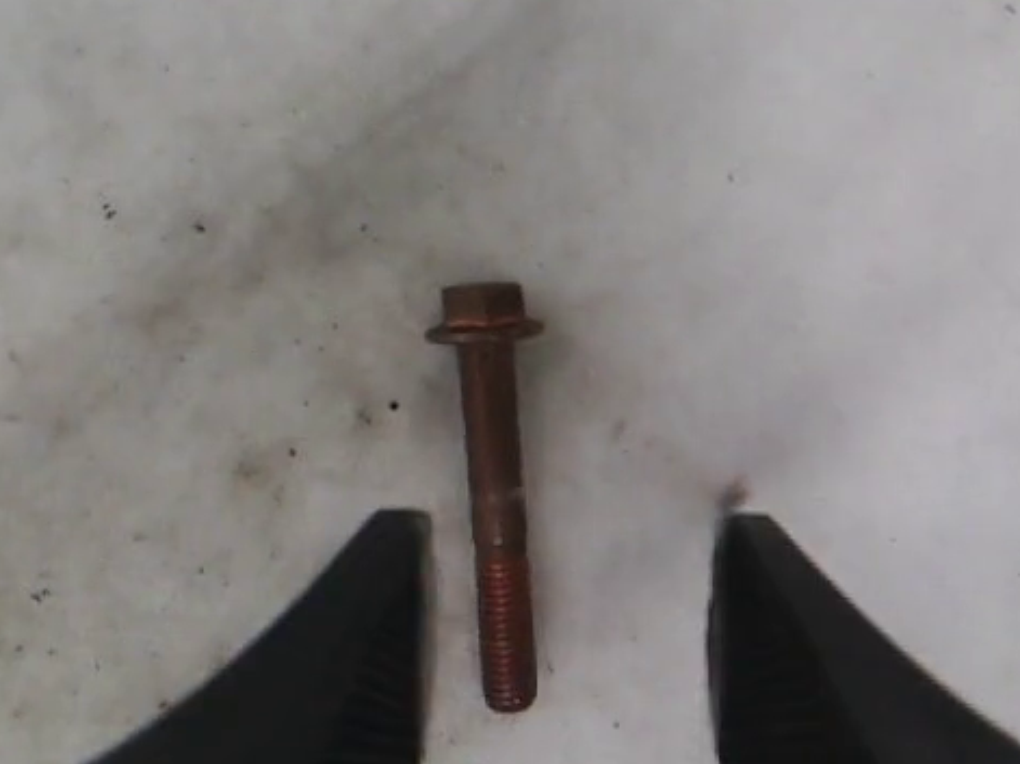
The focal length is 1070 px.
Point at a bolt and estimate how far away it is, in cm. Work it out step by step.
Position in the image: (486, 492)
Edges: (479, 654), (485, 282)
Size in the image = √((485 − 479)² + (654 − 282)²) = 372 px
Real size ≈ 6.1 cm
Depth = focal length × real size / size in the image = 1070 × 6.1 / 372 = 17.5 cm
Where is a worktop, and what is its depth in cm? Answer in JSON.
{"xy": [940, 115], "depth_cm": 20.3}
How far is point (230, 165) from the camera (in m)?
0.17
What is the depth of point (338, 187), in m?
0.18
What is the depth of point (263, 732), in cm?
7.3
